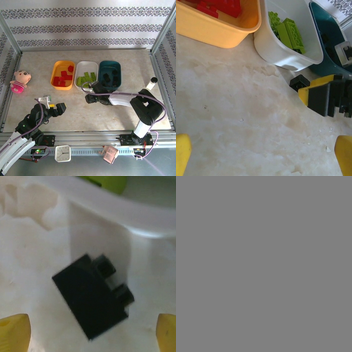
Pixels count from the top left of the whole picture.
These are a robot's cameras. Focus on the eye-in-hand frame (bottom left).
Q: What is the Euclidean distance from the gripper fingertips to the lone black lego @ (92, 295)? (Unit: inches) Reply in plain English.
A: The Euclidean distance from the gripper fingertips to the lone black lego @ (92, 295) is 0.8in.
